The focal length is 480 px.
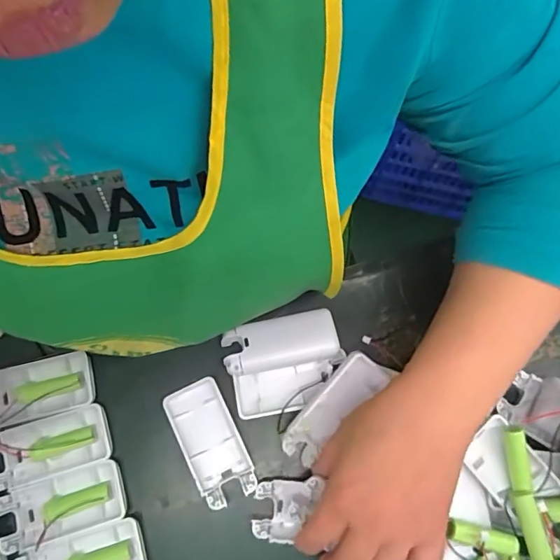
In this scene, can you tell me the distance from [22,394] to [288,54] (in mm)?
335

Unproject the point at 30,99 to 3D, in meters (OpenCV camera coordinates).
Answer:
(-0.112, -0.081, 0.217)

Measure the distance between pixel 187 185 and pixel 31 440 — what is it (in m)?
0.262

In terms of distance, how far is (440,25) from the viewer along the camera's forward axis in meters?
0.227

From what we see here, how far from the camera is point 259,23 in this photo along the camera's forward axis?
207 mm

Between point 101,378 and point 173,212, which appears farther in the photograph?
point 101,378

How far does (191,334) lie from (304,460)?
14.2 centimetres

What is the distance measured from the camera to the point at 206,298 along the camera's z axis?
0.299m

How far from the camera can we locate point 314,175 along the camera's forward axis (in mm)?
271

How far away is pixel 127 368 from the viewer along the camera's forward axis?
414 mm

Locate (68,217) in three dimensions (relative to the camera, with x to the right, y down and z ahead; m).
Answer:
(-0.118, -0.035, 0.268)

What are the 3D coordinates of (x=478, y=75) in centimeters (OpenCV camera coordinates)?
(10.4, -10.6, 25.2)

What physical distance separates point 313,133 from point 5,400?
1.109 feet

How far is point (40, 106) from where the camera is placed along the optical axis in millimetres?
219

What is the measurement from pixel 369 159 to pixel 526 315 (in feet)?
0.453

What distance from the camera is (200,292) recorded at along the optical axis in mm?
295

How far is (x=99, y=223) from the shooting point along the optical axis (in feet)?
0.893

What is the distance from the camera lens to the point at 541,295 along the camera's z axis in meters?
0.302

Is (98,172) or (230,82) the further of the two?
(98,172)

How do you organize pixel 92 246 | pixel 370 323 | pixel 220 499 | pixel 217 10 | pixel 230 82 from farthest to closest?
pixel 370 323, pixel 220 499, pixel 92 246, pixel 230 82, pixel 217 10

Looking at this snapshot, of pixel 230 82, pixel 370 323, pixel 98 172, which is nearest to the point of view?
pixel 230 82

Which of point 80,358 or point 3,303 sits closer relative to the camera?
point 3,303

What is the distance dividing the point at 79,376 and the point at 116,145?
9.27 inches
